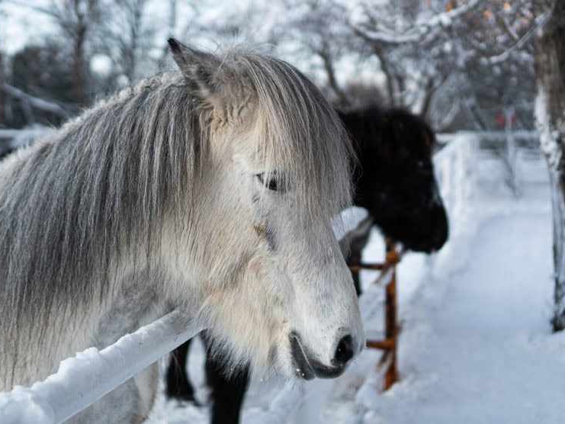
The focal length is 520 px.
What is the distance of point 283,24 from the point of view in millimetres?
14977

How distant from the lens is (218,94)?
161cm

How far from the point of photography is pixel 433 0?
25.7 ft

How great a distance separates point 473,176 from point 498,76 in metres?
4.95

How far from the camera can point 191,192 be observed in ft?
5.20

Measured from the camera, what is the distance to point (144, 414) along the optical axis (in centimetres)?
189

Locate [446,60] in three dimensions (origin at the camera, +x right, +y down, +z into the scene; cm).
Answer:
(340, -314, 1070)

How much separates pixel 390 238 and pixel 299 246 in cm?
315

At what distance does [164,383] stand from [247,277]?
2.85 meters

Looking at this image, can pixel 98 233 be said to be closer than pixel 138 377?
Yes

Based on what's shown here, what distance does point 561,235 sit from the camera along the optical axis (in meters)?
3.42

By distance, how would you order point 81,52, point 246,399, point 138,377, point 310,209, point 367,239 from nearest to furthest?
point 310,209 → point 138,377 → point 246,399 → point 367,239 → point 81,52

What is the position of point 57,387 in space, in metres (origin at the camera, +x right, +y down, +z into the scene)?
(-0.40, 0.32, 0.93)

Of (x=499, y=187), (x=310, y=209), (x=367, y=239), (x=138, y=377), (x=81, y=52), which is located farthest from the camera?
(x=499, y=187)

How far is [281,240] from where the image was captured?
149 cm

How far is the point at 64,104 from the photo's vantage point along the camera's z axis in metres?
11.5

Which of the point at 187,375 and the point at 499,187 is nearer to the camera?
the point at 187,375

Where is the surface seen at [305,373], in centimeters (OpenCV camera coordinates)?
(7, 46, 148)

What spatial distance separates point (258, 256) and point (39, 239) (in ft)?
2.19

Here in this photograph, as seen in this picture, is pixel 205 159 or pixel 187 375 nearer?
pixel 205 159

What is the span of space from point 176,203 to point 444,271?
16.7 feet

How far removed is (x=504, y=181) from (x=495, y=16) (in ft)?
26.7

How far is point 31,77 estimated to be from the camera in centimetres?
1480
